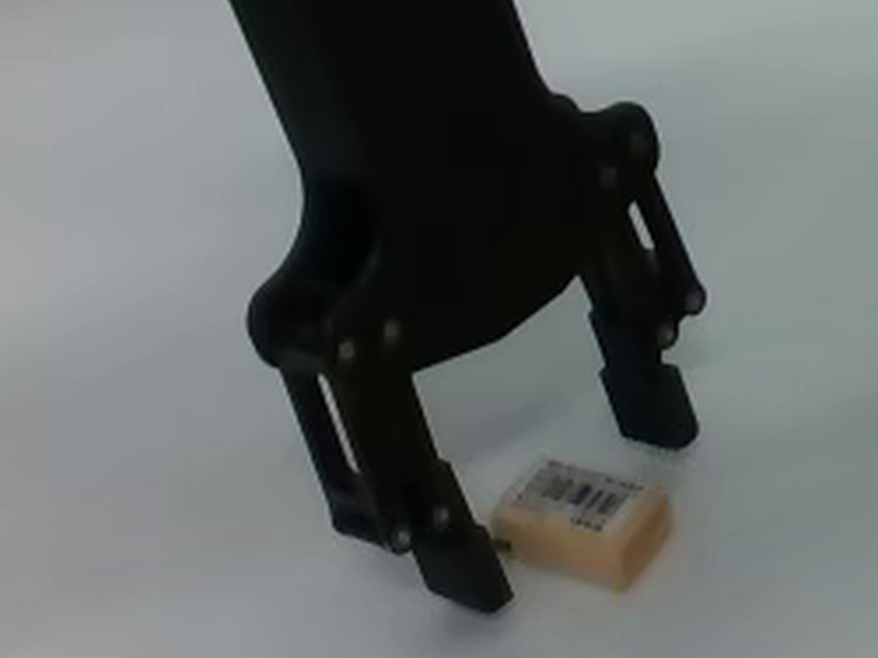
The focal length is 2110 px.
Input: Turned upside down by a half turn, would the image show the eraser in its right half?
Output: No.
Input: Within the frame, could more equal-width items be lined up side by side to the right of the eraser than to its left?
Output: No.
